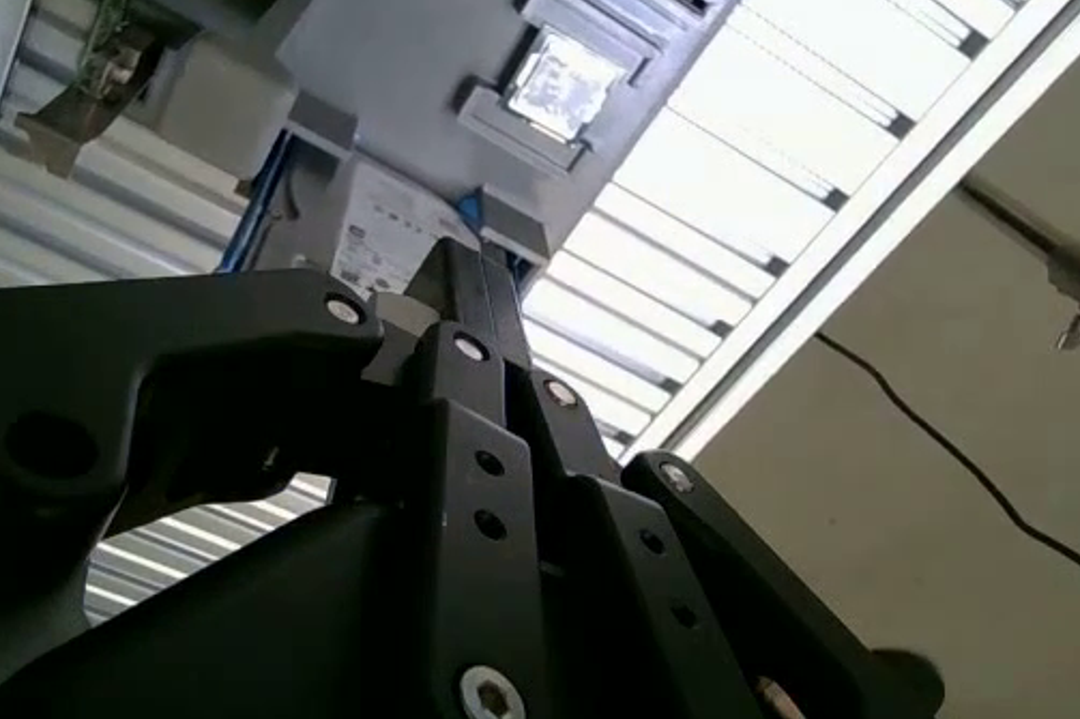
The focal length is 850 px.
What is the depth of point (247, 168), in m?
0.221
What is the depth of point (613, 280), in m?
0.401
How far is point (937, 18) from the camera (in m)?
0.338
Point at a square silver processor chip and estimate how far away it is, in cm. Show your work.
Position in the image: (561, 89)
Endpoints: (539, 126), (586, 46)
Size in the image = sqrt((586 - 539)^2 + (126 - 46)^2) = 93 px
Physical size: about 3.5 cm
Distance from the camera = focal length * physical size / size in the image = 850 * 3.5 / 93 = 32.0 cm
